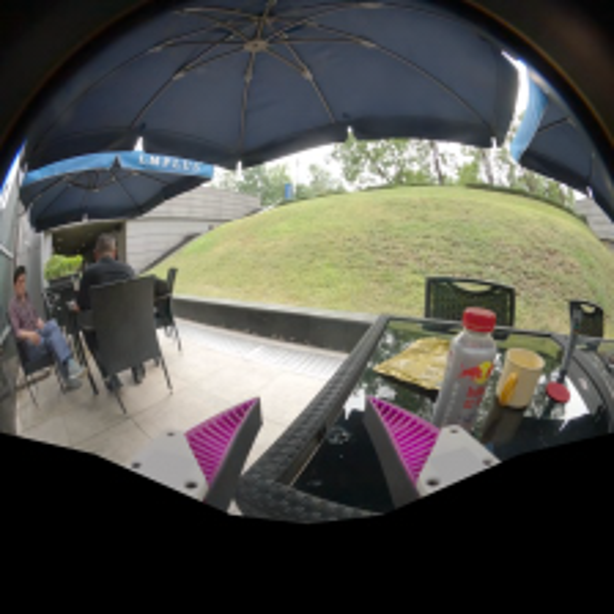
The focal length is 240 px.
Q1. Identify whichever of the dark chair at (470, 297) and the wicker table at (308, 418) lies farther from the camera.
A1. The dark chair.

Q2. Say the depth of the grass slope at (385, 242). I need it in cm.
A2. 360.0 cm.

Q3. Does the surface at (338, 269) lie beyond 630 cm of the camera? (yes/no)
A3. No.

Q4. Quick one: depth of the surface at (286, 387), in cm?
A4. 160.7 cm.

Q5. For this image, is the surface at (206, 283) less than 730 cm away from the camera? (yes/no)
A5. Yes.

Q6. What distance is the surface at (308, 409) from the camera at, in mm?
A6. 338 mm.

